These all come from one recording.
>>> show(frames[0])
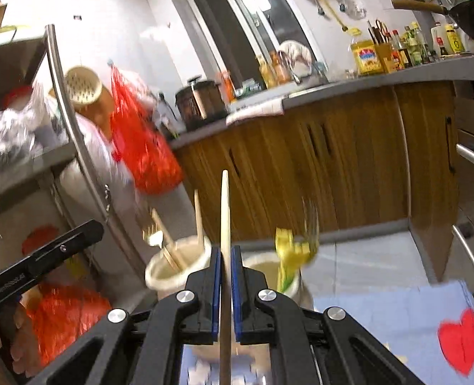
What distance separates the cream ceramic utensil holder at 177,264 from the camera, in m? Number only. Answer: 0.254
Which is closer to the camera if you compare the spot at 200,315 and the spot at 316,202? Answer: spot at 200,315
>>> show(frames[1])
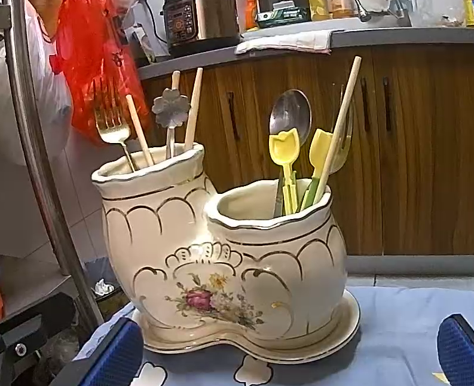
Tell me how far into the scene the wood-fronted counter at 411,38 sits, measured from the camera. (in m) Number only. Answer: 0.837
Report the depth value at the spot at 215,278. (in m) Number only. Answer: 0.229
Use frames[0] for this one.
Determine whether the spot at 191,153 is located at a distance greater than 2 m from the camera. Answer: No
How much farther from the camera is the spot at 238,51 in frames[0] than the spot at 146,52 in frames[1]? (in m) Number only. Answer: 0.246
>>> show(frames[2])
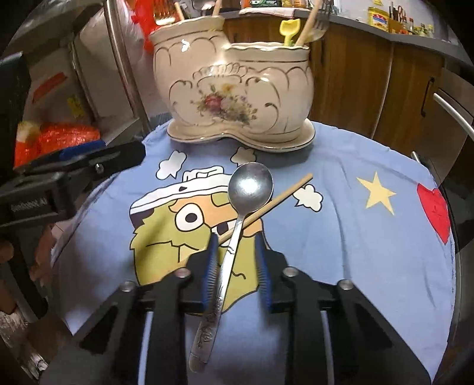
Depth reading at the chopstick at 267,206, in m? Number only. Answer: 0.153
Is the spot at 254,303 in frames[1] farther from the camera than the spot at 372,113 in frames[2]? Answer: No
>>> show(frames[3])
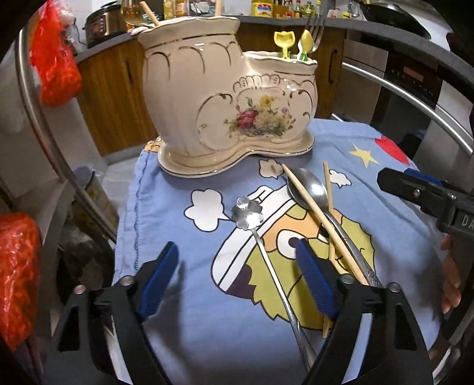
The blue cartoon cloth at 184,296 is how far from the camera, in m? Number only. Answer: 0.112
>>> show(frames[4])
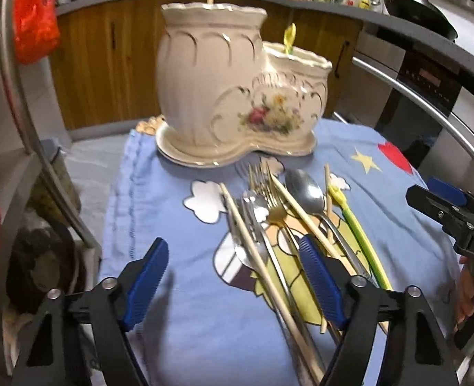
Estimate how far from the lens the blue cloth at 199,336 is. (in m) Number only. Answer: 0.111
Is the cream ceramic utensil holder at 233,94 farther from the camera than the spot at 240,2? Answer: No
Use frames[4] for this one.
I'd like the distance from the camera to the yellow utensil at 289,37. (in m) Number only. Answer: 0.189
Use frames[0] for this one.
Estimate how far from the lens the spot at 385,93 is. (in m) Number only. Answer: 0.704
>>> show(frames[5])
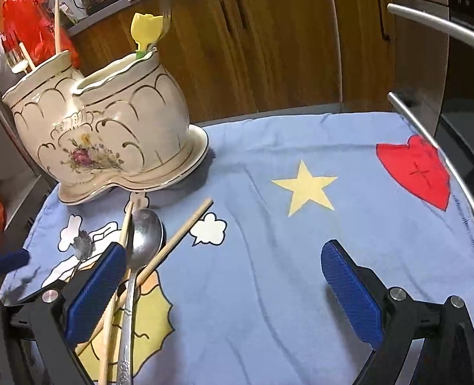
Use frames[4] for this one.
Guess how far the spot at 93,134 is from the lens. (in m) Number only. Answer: 0.971
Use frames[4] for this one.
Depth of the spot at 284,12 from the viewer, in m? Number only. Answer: 0.735
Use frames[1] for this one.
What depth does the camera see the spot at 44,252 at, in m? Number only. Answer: 0.860
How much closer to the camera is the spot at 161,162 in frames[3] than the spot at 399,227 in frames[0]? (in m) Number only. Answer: 0.740
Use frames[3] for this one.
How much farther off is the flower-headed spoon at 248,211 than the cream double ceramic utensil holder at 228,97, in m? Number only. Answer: 0.037
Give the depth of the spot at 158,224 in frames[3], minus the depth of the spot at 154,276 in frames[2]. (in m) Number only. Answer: 0.029
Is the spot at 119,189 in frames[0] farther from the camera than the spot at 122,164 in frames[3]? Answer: No
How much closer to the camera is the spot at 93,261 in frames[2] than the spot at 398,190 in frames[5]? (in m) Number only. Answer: 0.031
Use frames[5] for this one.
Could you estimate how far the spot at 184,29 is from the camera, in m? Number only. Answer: 0.809
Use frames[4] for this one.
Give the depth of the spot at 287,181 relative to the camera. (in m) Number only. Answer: 0.204
